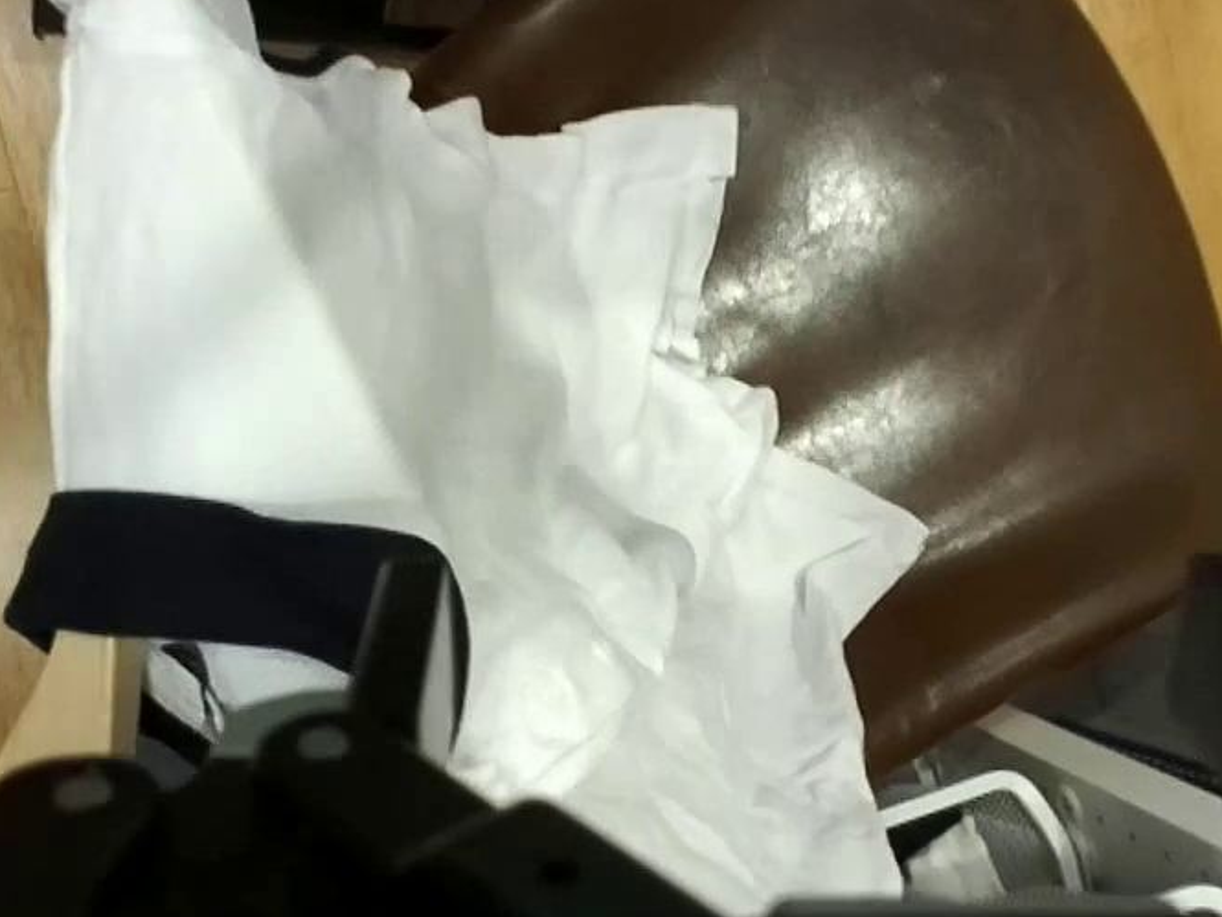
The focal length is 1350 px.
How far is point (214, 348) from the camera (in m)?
0.357
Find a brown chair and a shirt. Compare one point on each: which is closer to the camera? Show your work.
Brown chair: pixel (971, 212), depth ≈ 80.8 cm
Shirt: pixel (254, 324), depth ≈ 35.8 cm
Comparison: 35.8 < 80.8
Closer: shirt
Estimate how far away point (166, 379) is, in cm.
35.7
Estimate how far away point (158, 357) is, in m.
0.358
